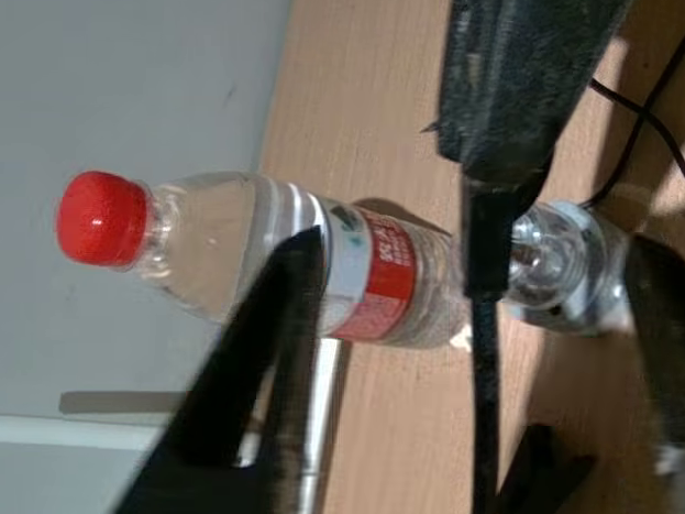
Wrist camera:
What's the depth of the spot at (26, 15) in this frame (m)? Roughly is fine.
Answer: The depth is 0.46 m.
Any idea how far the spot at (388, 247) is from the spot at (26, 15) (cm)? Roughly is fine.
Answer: Roughly 28 cm.
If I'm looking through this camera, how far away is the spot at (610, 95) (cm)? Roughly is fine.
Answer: Roughly 34 cm from the viewpoint.
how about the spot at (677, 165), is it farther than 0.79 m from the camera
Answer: No
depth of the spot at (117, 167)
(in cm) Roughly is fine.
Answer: Depth: 50 cm.
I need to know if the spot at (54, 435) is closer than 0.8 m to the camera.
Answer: Yes
